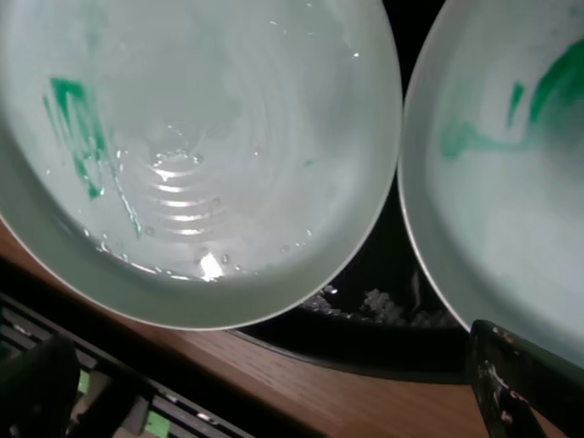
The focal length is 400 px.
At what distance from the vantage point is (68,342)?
94 millimetres

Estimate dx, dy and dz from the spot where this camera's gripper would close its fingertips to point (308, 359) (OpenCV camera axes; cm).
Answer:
(1.6, 3.6, 10.4)

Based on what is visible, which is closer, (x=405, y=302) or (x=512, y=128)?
(x=512, y=128)

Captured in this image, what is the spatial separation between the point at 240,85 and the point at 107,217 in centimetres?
9.3

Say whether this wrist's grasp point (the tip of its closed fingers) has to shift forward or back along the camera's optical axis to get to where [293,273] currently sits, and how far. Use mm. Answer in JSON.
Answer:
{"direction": "forward", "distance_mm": 80}

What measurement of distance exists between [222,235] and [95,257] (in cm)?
6.9

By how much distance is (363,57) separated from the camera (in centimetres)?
13.6

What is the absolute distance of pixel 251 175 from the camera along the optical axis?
16.8 cm

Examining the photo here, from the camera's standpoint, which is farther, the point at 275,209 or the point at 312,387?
the point at 312,387

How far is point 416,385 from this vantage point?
0.705 feet

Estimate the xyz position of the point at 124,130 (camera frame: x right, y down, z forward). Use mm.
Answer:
(-74, -39, 170)

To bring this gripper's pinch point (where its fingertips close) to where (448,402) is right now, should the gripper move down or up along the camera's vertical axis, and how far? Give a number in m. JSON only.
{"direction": "down", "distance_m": 0.062}

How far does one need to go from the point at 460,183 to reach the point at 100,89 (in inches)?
5.95

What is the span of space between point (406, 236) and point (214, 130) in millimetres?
92

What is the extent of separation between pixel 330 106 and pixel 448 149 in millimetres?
45

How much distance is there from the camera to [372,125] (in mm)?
144

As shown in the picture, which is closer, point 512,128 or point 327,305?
point 512,128

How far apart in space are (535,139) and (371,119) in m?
0.054

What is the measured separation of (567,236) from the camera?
149 millimetres

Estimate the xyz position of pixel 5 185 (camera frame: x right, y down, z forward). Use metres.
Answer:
(-0.136, -0.016, 0.176)

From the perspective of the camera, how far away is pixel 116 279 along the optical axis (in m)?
0.192

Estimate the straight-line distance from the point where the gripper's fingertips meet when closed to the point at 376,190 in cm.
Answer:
8.0

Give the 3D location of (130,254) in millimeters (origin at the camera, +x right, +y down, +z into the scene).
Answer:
(-82, 18, 194)

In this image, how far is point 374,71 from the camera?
135mm

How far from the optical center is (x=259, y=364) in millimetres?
242
